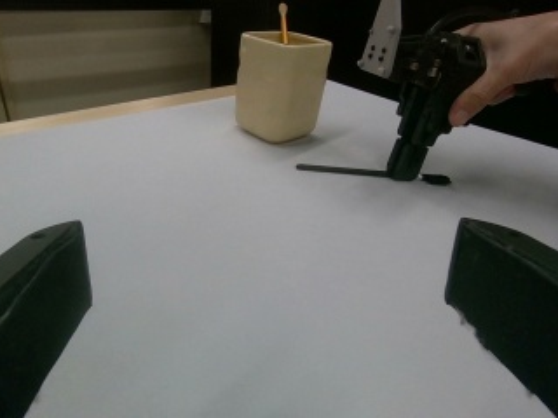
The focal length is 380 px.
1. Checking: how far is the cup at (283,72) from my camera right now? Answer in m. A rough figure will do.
It's roughly 0.39 m from the lens.
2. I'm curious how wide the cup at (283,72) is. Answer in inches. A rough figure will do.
Just about 4 in.
